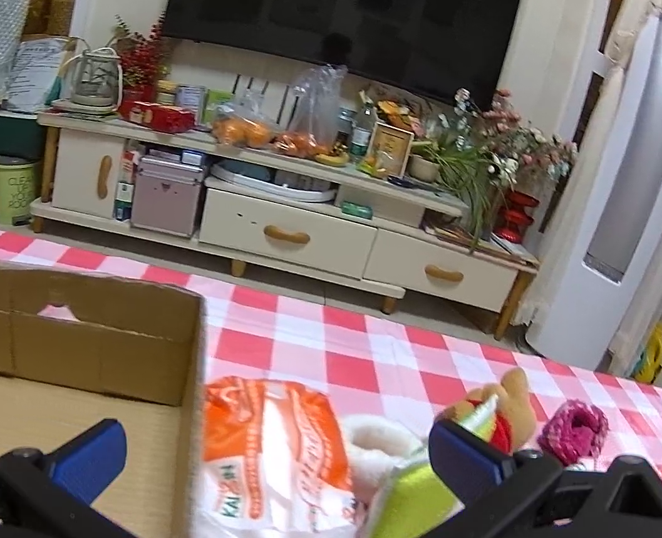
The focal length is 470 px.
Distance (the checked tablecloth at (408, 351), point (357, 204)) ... 1.00 m
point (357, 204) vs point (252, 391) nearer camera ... point (252, 391)
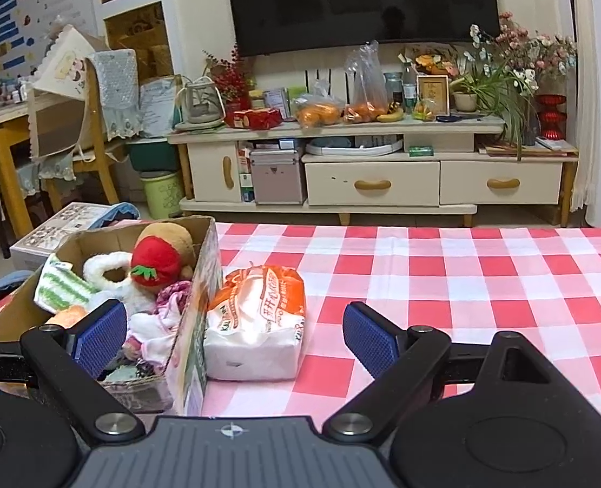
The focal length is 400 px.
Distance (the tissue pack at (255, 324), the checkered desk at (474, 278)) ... 0.33 m
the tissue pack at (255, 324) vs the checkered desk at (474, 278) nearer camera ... the tissue pack
